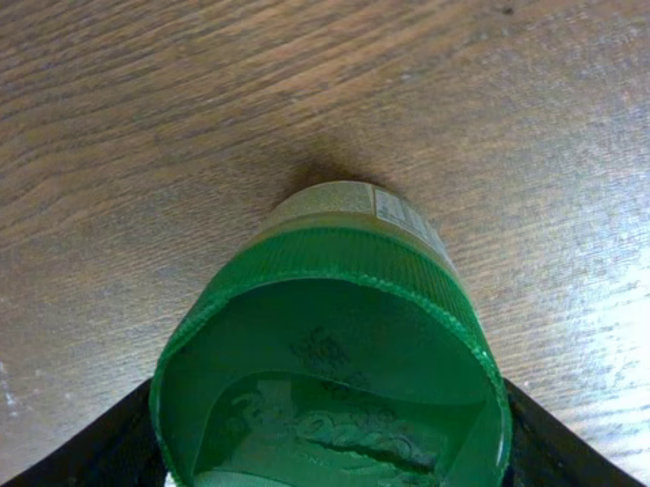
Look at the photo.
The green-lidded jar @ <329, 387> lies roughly 1.1 cm from the fingertips.
